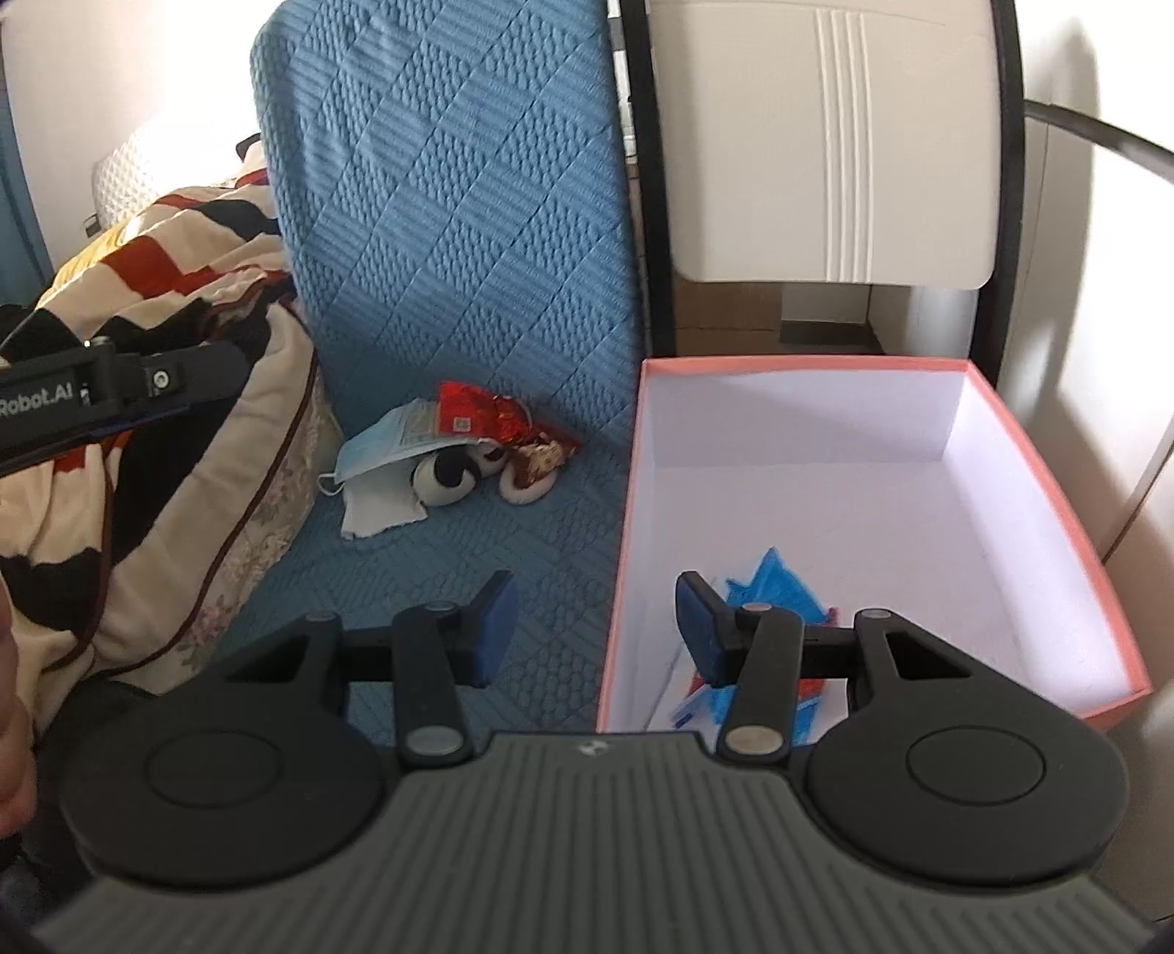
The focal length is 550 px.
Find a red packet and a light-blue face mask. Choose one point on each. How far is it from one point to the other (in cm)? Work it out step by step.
Red packet: at (474, 412), depth ≈ 49.9 cm
Light-blue face mask: at (386, 441), depth ≈ 51.6 cm
Difference in the image plane ≈ 10.0 cm
Depth difference = 51.6 - 49.9 = 1.7 cm
Total distance = √(difference in the image plane² + depth difference²) = √(10.0² + 1.7²) = 10.1 cm
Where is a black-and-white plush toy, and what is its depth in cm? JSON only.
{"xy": [448, 474], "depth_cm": 48.7}
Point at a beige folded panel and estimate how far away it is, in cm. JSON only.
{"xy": [830, 140], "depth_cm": 34.5}
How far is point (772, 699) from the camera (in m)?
0.064
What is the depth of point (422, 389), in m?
0.558
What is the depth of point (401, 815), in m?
0.043
